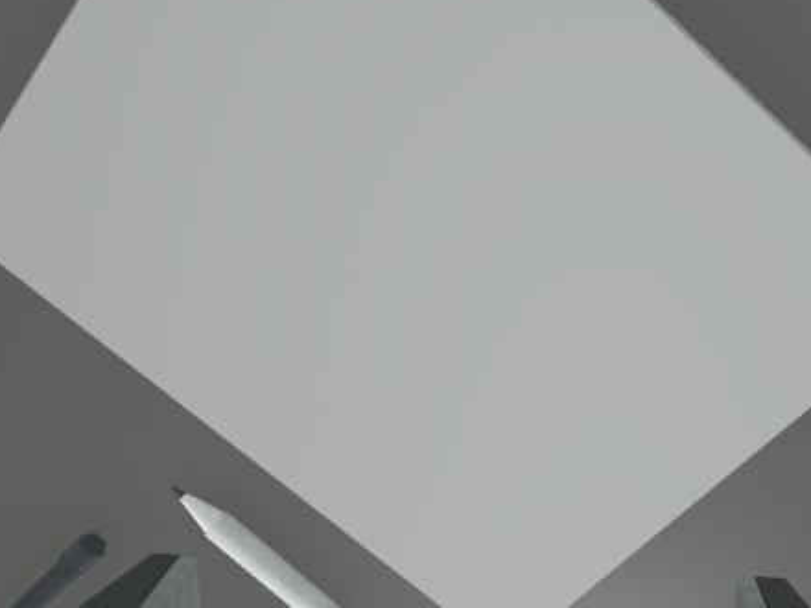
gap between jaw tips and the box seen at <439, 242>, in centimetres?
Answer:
7.8 cm.
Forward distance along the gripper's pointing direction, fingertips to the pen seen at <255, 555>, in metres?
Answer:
0.112 m.
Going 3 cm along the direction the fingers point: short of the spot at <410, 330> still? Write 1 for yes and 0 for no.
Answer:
1
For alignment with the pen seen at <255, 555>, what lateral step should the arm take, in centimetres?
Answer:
Left 7.7 cm.
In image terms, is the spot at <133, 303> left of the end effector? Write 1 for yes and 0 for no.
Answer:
1
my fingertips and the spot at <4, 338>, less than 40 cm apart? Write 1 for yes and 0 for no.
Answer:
1
